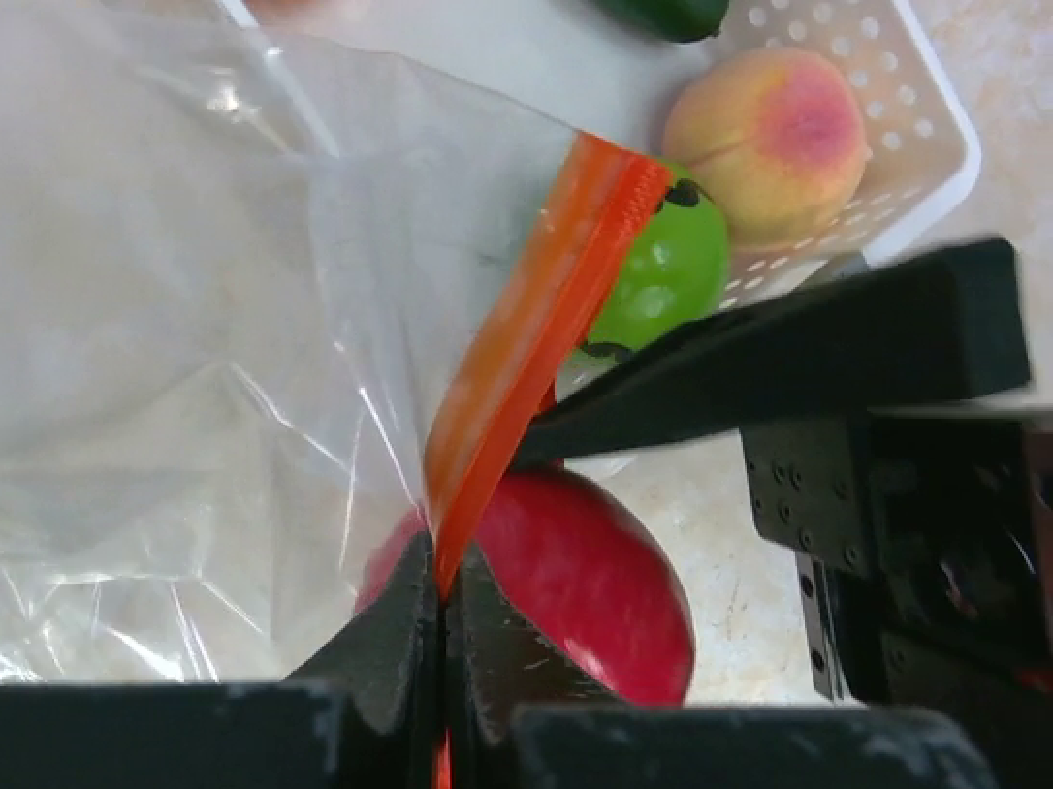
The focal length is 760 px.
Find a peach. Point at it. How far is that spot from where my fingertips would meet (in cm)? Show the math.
Where the fingertips would meet: pixel (447, 556), depth ≈ 14.9 cm
Peach: pixel (766, 128), depth ≈ 28.8 cm
Ahead = object depth - fingertip depth = 28.8 - 14.9 = 13.9 cm
Right of the fingertips ≈ 12.4 cm
Down from the fingertips ≈ -14.6 cm
Distance = √(ahead² + right² + down²) = √(13.9² + 12.4² + (-14.6)²) = 23.7 cm
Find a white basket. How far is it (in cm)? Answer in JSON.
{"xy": [542, 49], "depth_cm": 33.4}
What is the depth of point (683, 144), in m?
0.312
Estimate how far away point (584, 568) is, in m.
0.160
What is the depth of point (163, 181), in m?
0.316
